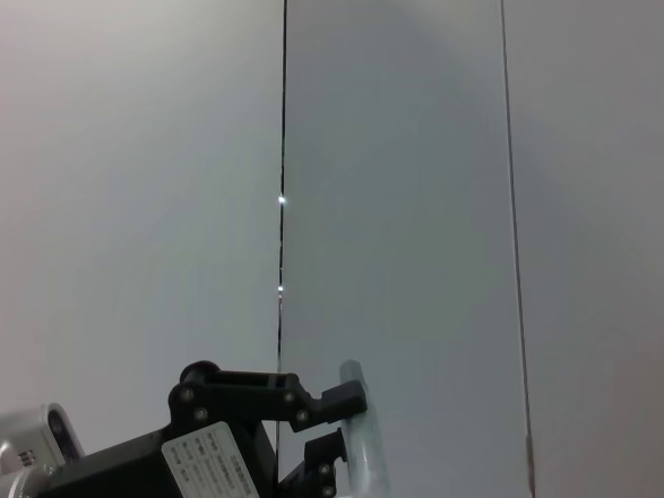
**Between the point at (602,447) and the point at (267,119), which is nearer the lens?**
The point at (602,447)

**Work out which of the point at (601,241) and the point at (52,391) is closer to the camera.**
The point at (601,241)

**What is the depth value of the point at (1,281)?**
760 mm

**How far away from the viewer does the point at (638,74) sit?**
578 mm

**the depth at the point at (548,171)?**
634 mm

**Taking depth into account, what's the distance between the point at (267,119) and the point at (601,241)?**
566 mm

**Estimate how far the point at (548,171) lies from the point at (1,281) in the physical scene.**
586 mm

